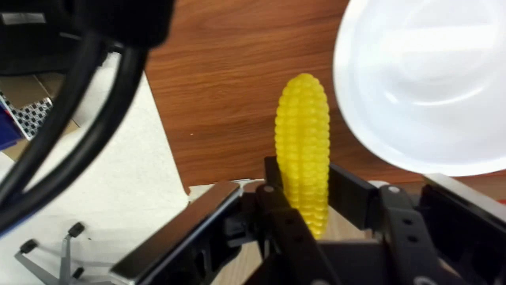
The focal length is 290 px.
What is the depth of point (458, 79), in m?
0.28
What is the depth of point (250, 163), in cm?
37.2
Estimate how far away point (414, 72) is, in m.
0.28
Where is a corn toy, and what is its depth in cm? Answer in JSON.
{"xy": [301, 122], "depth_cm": 14.8}
